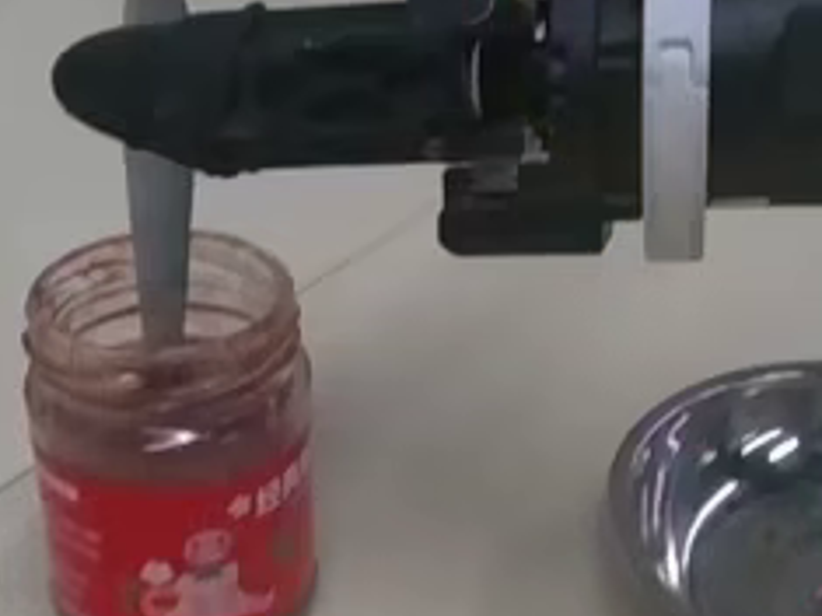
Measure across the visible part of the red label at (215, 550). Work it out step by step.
Physical span ≈ 5.2 cm
Edge pixels: (55, 562), (313, 544)
Span in pixels = √((313 - 55)² + (562 - 544)²) = 259 px
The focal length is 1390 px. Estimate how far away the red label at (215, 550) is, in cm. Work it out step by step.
Distance from the camera = focal length × physical span / span in pixels = 1390 × 5.2 / 259 = 27.9 cm
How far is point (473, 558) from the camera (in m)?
0.323
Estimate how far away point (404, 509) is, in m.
0.338
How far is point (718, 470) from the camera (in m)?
0.329
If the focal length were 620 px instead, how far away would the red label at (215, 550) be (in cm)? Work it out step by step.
Distance from the camera = focal length × physical span / span in pixels = 620 × 5.2 / 259 = 12.4 cm
